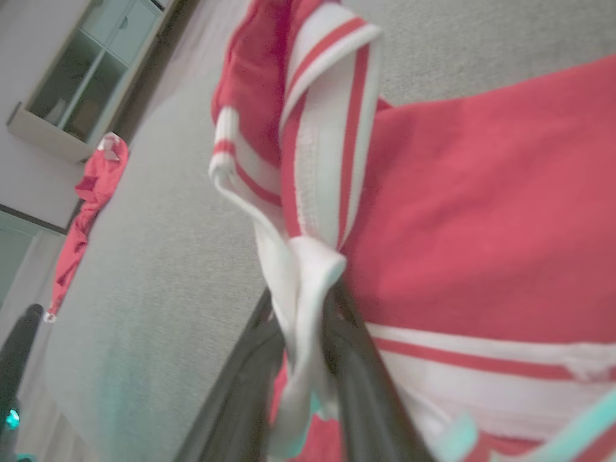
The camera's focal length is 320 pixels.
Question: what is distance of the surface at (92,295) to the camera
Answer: 36.1 centimeters from the camera.

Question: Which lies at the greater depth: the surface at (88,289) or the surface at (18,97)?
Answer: The surface at (18,97), it's more distant.

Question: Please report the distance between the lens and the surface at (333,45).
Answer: Roughly 9.0 centimeters from the viewpoint.

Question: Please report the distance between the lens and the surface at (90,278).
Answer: Depth: 38.6 centimeters.

